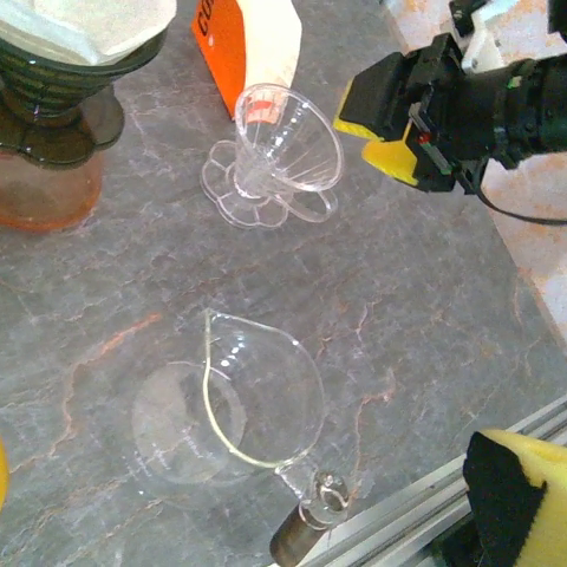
**Question:** The white filter at (80,23) sits toward which compass direction, east or west, if this photo was taken with the camera level and looking north?
**Answer:** west

**Question:** Would a gripper starting at the left edge of the image have more or less risk of hitting the white filter at (80,23) than one at the right edge?
**Answer:** more

